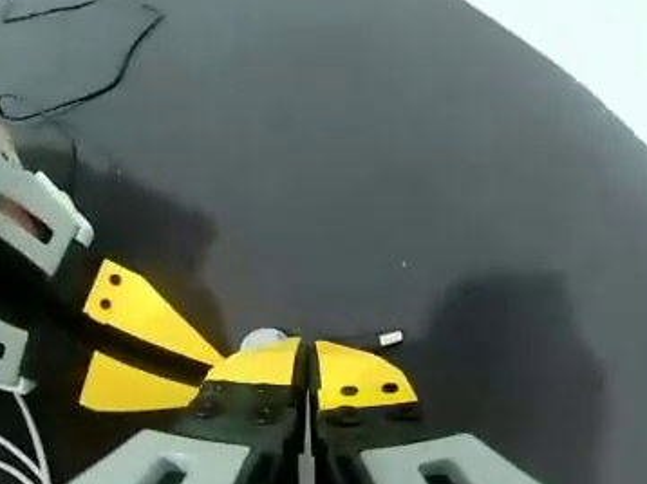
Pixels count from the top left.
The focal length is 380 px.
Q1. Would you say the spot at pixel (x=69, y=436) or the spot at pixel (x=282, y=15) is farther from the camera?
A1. the spot at pixel (x=282, y=15)

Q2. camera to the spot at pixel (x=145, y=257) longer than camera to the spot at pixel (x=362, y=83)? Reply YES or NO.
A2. NO

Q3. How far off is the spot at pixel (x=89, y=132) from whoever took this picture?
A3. 0.171 m

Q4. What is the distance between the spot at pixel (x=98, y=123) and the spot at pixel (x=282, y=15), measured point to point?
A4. 0.151 m

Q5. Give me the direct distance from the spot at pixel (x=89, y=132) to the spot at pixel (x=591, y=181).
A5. 0.290 m

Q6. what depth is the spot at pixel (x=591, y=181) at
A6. 0.185 m

